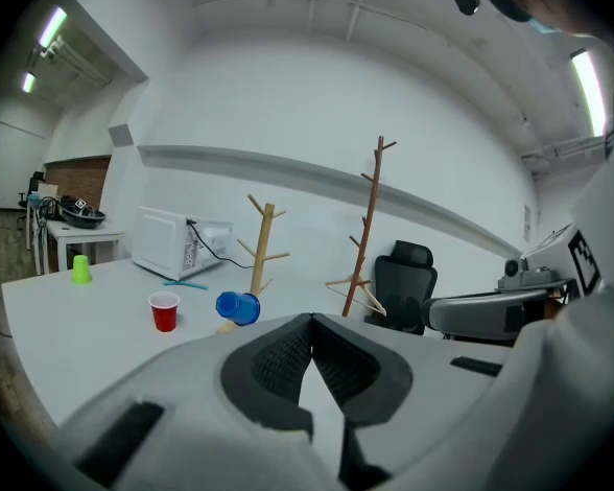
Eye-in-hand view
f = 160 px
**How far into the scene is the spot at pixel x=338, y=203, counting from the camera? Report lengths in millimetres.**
1102 millimetres

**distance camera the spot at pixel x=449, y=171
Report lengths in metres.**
0.970 metres

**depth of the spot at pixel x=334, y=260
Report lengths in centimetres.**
113.3 centimetres

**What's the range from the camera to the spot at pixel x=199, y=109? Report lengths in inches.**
33.0 inches

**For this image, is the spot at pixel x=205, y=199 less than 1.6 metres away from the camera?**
yes

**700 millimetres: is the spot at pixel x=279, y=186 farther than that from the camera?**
yes

